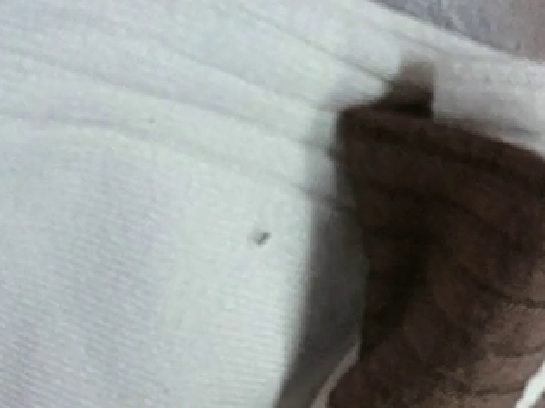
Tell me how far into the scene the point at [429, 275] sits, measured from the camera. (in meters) Approximately 0.073 m.
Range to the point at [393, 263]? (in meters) Roughly 0.079 m from the viewpoint.
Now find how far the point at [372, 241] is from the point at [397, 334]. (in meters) approx 0.014 m
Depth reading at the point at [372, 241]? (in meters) It's 0.082 m away.
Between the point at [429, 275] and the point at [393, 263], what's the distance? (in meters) They're about 0.007 m apart.
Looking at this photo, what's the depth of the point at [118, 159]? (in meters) That's 0.075 m.
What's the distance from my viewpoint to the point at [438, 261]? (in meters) 0.072 m or so.
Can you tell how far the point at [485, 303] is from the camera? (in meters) Depth: 0.066 m.
